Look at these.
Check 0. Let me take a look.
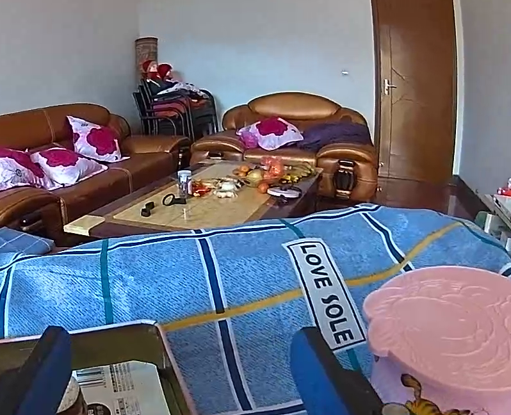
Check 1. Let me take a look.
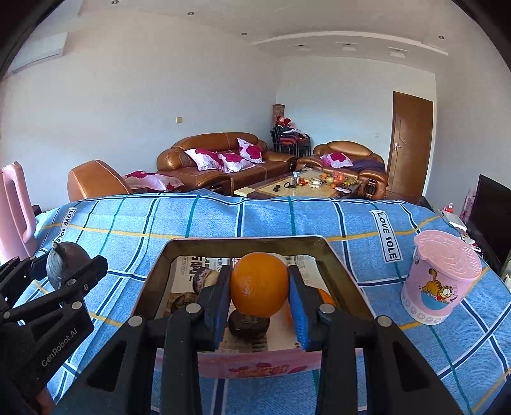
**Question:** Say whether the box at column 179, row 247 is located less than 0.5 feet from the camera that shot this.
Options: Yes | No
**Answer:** No

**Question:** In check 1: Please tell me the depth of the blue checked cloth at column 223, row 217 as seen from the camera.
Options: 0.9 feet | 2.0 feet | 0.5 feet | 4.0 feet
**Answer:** 0.9 feet

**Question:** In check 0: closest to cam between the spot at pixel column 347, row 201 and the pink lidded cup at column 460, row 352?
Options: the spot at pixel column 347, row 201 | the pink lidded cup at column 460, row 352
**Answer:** the pink lidded cup at column 460, row 352

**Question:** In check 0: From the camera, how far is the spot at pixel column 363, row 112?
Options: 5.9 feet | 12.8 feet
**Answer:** 12.8 feet

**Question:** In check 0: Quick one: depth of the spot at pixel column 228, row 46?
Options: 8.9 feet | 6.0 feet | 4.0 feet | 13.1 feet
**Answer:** 13.1 feet

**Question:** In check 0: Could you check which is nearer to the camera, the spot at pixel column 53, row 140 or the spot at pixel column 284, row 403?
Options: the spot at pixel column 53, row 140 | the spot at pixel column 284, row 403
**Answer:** the spot at pixel column 284, row 403

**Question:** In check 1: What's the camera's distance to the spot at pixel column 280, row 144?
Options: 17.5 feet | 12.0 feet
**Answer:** 12.0 feet

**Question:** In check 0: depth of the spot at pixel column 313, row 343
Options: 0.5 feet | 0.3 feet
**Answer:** 0.3 feet

